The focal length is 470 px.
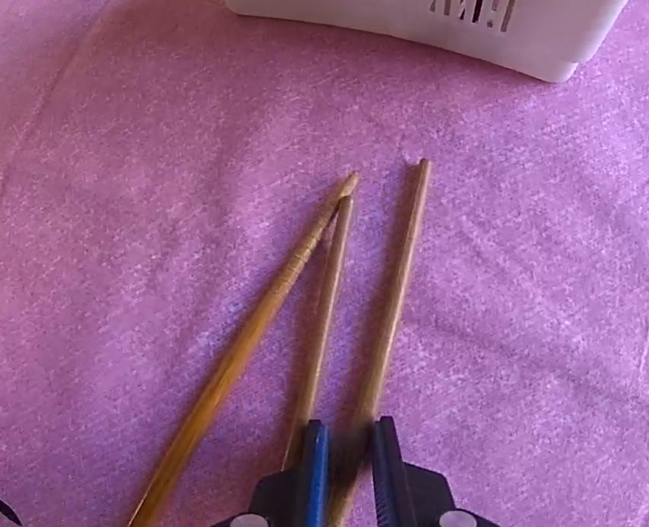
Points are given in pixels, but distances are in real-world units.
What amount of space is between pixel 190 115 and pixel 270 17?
1.94 inches

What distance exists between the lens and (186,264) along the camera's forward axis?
14.1 centimetres

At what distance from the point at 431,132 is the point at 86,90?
0.446 feet

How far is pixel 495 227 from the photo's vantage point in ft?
0.432

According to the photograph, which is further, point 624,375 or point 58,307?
point 58,307

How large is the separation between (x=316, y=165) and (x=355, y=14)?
0.184 ft

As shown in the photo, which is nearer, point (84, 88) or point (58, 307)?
point (58, 307)

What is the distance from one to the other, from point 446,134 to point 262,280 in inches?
2.86

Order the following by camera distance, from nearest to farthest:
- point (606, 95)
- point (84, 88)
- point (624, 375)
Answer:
point (624, 375) < point (606, 95) < point (84, 88)

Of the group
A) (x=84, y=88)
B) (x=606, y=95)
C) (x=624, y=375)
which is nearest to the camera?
(x=624, y=375)

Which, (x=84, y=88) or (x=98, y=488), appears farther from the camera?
(x=84, y=88)

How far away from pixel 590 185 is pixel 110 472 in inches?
7.11

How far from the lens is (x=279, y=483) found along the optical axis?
92 mm

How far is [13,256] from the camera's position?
0.153 m

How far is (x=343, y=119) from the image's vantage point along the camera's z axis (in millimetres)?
145

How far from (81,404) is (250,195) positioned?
8.9cm

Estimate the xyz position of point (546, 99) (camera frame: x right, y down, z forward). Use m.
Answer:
(0.074, -0.058, 0.139)

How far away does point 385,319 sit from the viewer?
12.8 centimetres

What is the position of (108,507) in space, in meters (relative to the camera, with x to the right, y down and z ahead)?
(-0.073, 0.078, 0.127)

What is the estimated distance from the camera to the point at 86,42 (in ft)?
0.569

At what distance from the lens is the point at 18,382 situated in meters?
0.141

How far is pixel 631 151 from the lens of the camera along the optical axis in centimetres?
13.2

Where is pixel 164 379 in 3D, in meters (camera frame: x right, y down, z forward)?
(-0.049, 0.035, 0.134)
